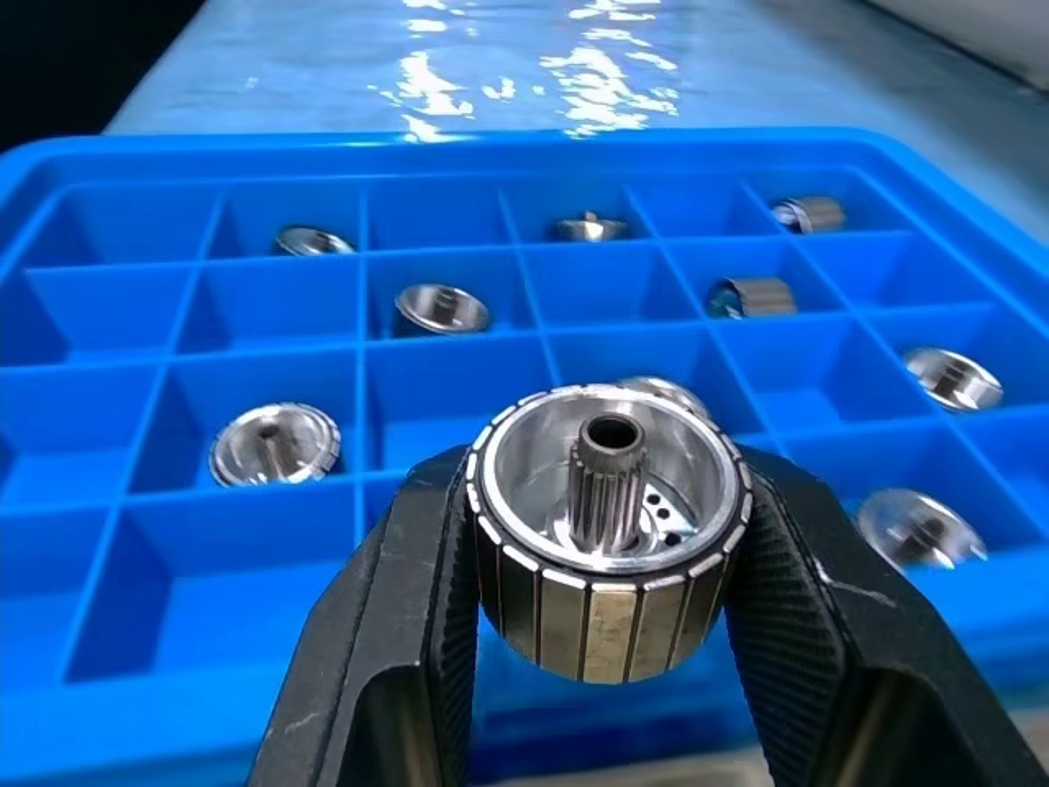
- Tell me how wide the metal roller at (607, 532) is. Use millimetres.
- Around 31 mm.
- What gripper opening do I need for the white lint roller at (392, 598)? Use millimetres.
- I don't see any white lint roller in this image.
